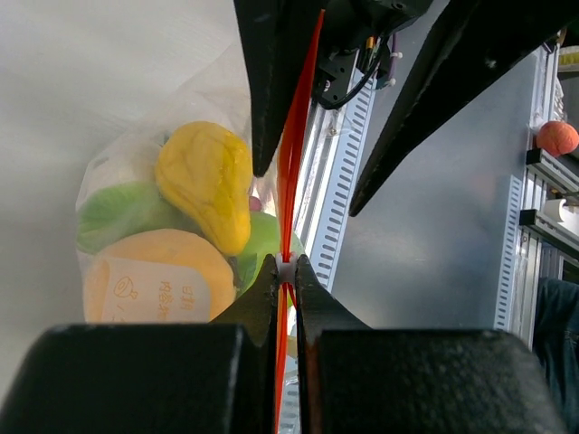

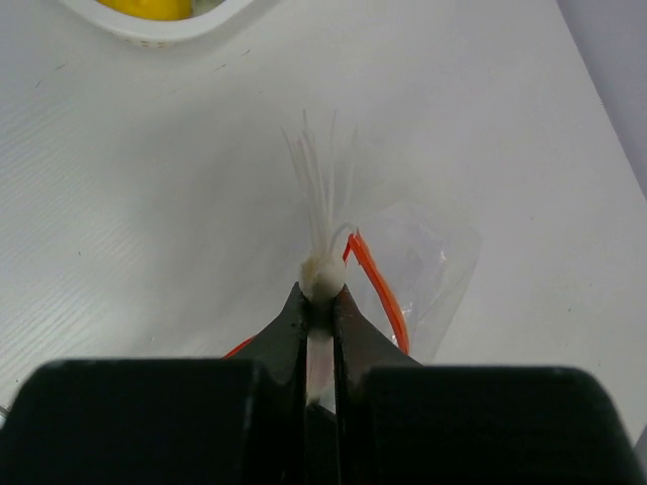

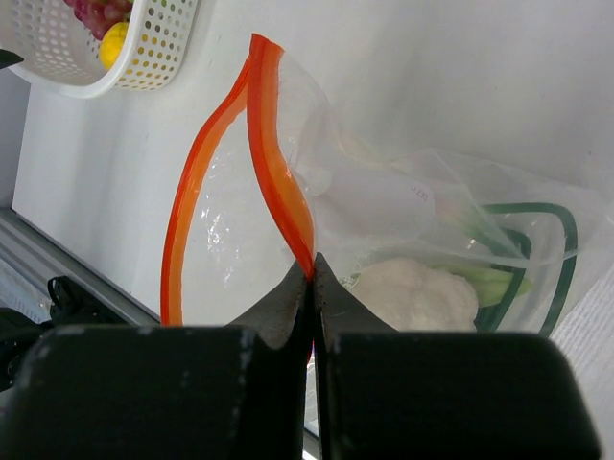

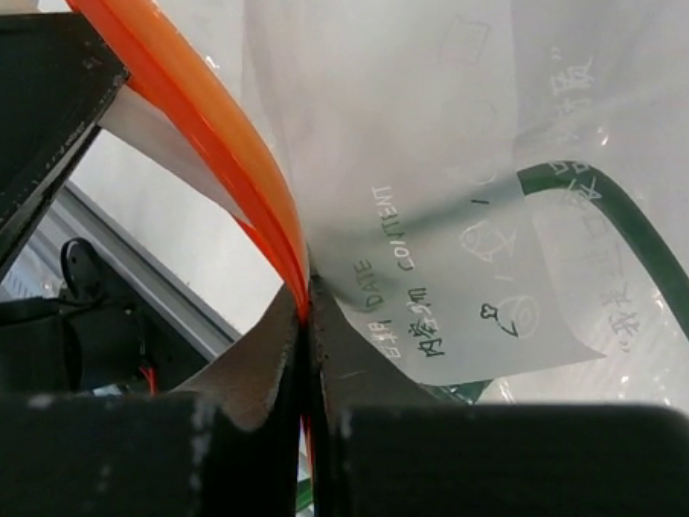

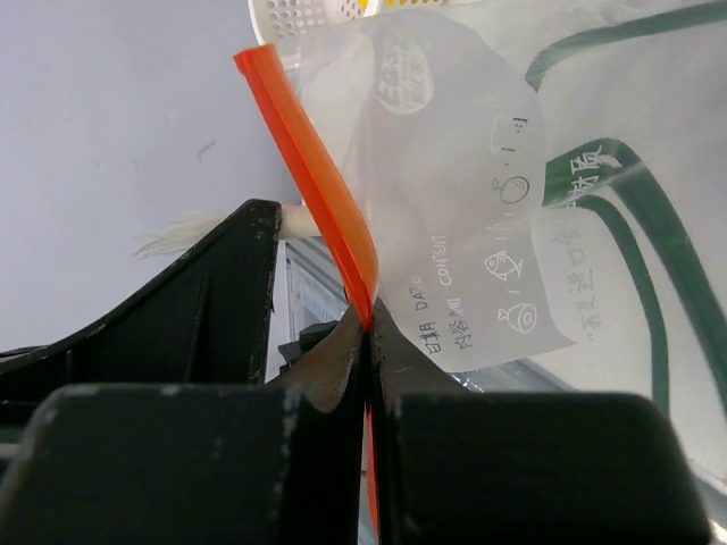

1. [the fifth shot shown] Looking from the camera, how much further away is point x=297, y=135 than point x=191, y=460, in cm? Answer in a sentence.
Point x=297, y=135 sits deeper in the scene than point x=191, y=460, by 8.2 centimetres.
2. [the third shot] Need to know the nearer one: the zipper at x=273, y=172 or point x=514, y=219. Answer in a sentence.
Comparing how far the zipper at x=273, y=172 and point x=514, y=219 are from the camera, the nearer is the zipper at x=273, y=172.
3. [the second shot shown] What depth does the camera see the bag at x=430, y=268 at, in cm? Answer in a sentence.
The bag at x=430, y=268 is at a depth of 42.5 centimetres.
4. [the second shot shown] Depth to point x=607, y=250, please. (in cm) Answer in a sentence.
In camera coordinates, point x=607, y=250 has a depth of 56.5 centimetres.
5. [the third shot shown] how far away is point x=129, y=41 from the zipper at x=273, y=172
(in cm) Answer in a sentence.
The distance of the zipper at x=273, y=172 from point x=129, y=41 is about 29.1 centimetres.
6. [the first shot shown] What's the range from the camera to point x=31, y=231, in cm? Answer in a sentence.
The distance from the camera to point x=31, y=231 is 28.0 centimetres.
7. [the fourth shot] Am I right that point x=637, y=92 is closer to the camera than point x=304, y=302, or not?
Nope.
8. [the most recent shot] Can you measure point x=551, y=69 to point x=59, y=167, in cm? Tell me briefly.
Straight-line distance, point x=551, y=69 to point x=59, y=167: 54.8 centimetres.
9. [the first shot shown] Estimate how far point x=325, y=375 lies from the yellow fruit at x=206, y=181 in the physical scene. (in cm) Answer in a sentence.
The real-world distance between the yellow fruit at x=206, y=181 and point x=325, y=375 is approximately 20.4 centimetres.
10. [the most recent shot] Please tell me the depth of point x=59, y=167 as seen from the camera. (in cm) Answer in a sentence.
Relative to the camera, point x=59, y=167 sits at a depth of 53.0 centimetres.
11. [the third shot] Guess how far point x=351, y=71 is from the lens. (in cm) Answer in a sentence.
As far as I can tell, point x=351, y=71 is 32.5 centimetres from the camera.
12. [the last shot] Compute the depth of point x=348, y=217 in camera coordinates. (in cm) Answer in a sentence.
Along the camera's viewing axis, point x=348, y=217 is 11.8 centimetres out.
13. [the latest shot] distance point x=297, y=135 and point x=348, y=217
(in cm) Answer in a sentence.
The distance of point x=297, y=135 from point x=348, y=217 is about 2.5 centimetres.
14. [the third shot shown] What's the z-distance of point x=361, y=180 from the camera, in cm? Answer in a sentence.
The camera sees point x=361, y=180 at a depth of 31.4 centimetres.
